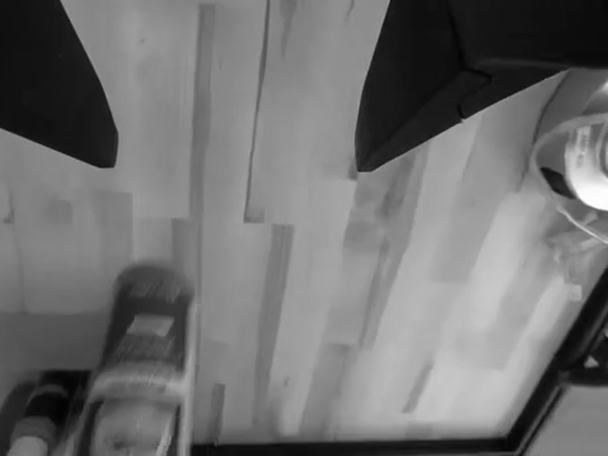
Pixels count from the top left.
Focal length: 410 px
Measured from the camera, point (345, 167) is thirteen inches away.
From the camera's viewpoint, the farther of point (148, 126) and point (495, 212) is point (495, 212).
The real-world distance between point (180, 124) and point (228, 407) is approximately twelve inches.
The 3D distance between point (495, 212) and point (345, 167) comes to six inches.
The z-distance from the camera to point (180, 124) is eleven inches.
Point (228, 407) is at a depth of seventeen inches.
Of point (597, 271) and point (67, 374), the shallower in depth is point (67, 374).
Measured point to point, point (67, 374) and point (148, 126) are nine inches apart.
